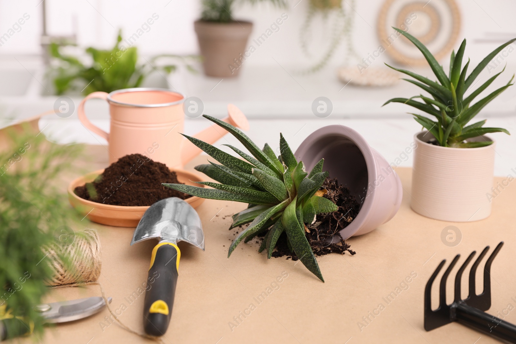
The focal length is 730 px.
Operator: What's the real length of the mauve ceramic pot located at (355, 174), longest dimension?
a) 0.15 m
b) 0.10 m
c) 0.23 m
Robot: a)
Operator: How wide is the hand trowel located at (165, 256), for grasping purposes?
a) 0.32 m
b) 0.05 m
c) 0.17 m
d) 0.09 m
Robot: d)
Operator: Estimate the camera's range to the mauve ceramic pot located at (355, 174).
a) 2.31 m
b) 1.05 m
c) 3.43 m
d) 1.56 m
Robot: b)
